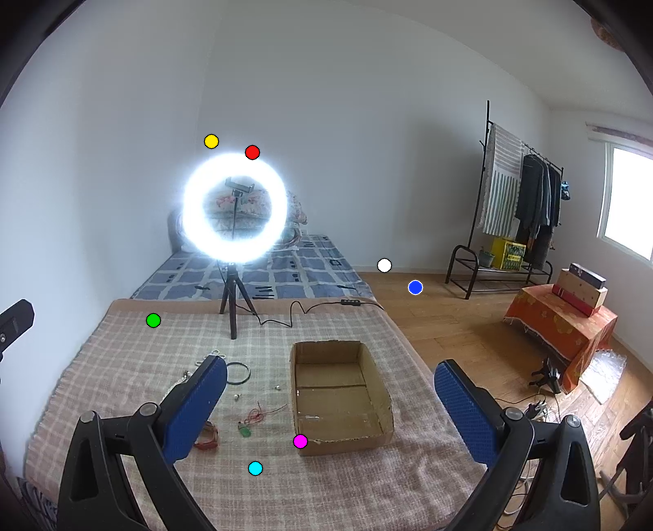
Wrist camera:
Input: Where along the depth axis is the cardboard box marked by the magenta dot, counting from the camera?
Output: 13.1 inches
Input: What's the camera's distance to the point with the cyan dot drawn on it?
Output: 12.6 inches
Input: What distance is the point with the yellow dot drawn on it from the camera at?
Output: 57.5 inches
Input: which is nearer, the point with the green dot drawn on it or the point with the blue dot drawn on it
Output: the point with the green dot drawn on it
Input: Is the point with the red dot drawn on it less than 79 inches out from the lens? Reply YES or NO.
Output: YES
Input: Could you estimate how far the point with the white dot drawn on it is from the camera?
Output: 85.5 inches
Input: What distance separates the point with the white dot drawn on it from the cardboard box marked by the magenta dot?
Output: 77.0 inches
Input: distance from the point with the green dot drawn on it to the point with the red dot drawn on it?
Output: 55.7 inches
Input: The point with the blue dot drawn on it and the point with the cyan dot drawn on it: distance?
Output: 73.1 inches
